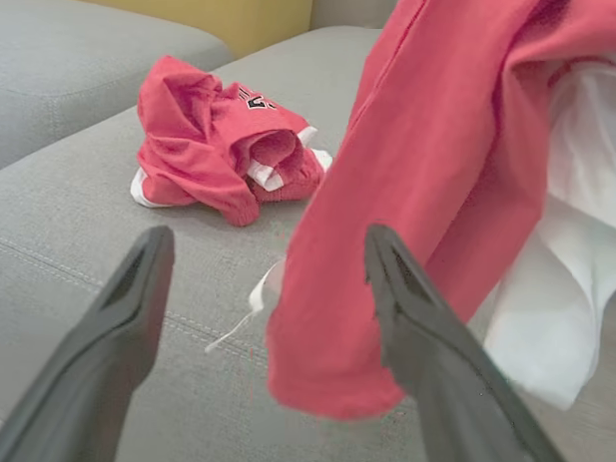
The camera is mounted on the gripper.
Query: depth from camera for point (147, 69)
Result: about 85.8 cm
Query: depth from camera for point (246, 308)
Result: about 39.1 cm
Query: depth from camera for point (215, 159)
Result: about 42.5 cm
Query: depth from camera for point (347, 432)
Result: about 36.2 cm
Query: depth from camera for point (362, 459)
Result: about 36.3 cm
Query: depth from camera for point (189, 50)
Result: about 97.5 cm
